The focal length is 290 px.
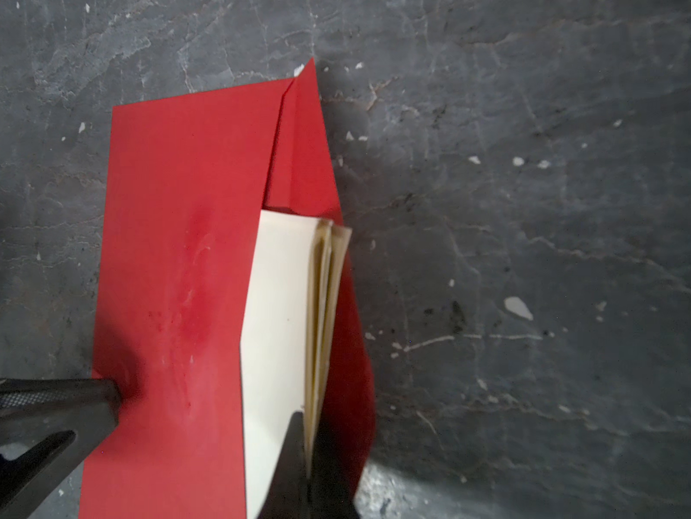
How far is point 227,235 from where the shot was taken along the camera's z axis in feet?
0.419

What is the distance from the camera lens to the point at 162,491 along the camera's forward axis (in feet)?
0.419

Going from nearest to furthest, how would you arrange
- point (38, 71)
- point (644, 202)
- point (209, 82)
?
1. point (644, 202)
2. point (209, 82)
3. point (38, 71)

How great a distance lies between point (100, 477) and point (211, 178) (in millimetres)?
156

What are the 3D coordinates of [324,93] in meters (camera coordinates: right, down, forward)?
(-0.010, -0.066, 0.124)

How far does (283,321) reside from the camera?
11.6cm

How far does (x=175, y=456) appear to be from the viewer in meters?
0.127

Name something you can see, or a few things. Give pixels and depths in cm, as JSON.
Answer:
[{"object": "letter", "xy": [277, 315], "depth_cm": 11.7}]

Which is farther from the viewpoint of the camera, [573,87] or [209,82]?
[209,82]

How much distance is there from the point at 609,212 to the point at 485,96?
0.053m

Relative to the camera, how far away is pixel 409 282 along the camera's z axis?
0.113 metres

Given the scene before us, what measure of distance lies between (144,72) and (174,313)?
123 millimetres

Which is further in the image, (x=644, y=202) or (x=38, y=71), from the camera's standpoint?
(x=38, y=71)

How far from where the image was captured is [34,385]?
0.114 m

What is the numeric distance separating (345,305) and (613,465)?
9.3 centimetres

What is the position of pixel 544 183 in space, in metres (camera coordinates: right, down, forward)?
(0.066, -0.024, 0.107)

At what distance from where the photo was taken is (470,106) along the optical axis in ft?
0.370

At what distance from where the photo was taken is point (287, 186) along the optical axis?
122mm
